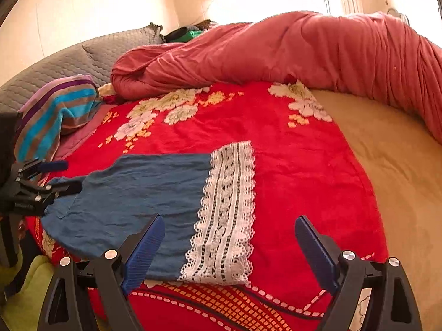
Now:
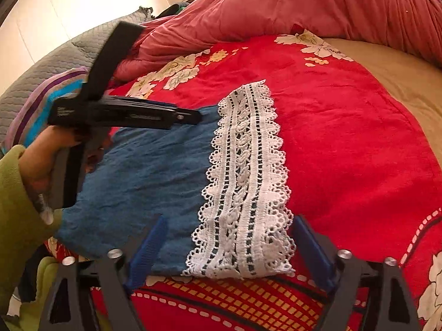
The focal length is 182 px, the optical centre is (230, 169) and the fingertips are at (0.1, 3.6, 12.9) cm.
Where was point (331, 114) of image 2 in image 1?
[297, 177]
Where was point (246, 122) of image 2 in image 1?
[230, 177]
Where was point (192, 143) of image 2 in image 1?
[188, 185]
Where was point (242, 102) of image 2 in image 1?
[230, 159]
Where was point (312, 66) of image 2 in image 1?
[293, 127]
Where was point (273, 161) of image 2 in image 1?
[245, 211]
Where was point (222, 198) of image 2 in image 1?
[208, 232]
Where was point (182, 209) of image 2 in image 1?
[179, 236]
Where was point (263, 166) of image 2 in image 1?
[238, 214]
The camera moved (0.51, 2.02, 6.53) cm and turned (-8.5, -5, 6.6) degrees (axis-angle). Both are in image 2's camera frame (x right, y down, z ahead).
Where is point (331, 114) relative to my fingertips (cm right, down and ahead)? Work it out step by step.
Match in image 1: (297, 177)
Lens distortion: too large to triangulate
Depth ≈ 15.5 cm
Right of the camera ≈ 10.2 cm
Down from the camera ≈ -5.5 cm
Offset = (right, down, depth) - fingertips = (10.2, -5.5, 15.5) - (0.1, 3.6, 12.9) = (10.1, -9.1, 2.6) cm
Between the fingers? no
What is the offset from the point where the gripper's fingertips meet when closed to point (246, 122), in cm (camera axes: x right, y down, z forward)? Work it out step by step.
Match in image 1: (230, 177)
Lens distortion: too large to triangulate
Depth ≈ 17.0 cm
Right of the camera = (x - centre x) × depth / focal length = (246 - 230) × 17.0 / 182 = 1.5 cm
Down from the camera = (y - centre y) × depth / focal length = (122 - 169) × 17.0 / 182 = -4.4 cm
Offset = (right, down, depth) - fingertips = (1.5, -4.4, 17.0) - (0.1, 3.6, 12.9) = (1.4, -8.0, 4.1) cm
Between the fingers? no
